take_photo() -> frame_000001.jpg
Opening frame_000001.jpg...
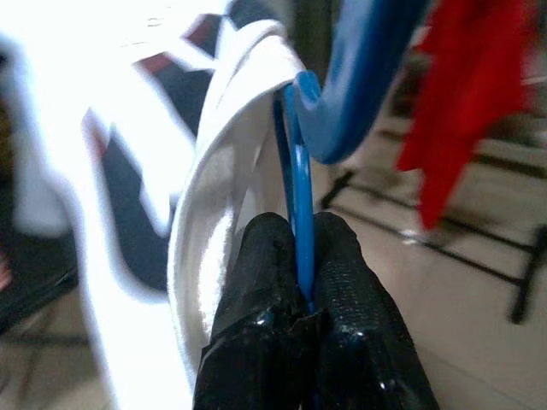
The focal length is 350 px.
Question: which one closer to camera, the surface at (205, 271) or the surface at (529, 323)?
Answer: the surface at (205, 271)

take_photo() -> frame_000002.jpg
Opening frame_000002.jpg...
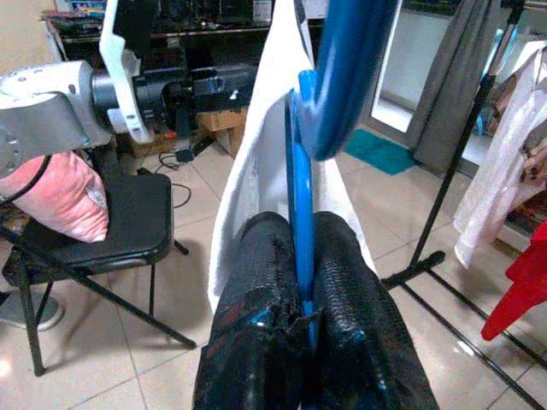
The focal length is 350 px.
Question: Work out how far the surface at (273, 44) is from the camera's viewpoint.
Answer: around 4.4 in

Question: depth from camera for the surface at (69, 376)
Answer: around 37.3 in

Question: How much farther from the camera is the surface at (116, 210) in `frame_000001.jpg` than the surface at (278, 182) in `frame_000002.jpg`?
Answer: 1.7 in

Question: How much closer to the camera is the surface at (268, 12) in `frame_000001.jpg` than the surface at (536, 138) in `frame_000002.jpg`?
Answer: 20.1 in

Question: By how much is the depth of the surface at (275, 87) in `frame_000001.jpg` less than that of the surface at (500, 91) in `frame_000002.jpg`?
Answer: 31.9 in

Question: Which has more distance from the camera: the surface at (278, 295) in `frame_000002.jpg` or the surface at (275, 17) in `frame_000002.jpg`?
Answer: the surface at (275, 17) in `frame_000002.jpg`

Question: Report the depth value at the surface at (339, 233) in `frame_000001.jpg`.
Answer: around 3.1 in

